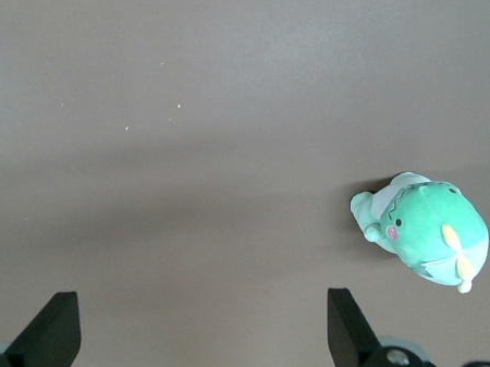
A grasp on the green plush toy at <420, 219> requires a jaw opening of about 10.0 centimeters.
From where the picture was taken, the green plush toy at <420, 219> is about 43.9 centimeters away.
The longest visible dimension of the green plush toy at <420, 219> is 15.0 centimeters.
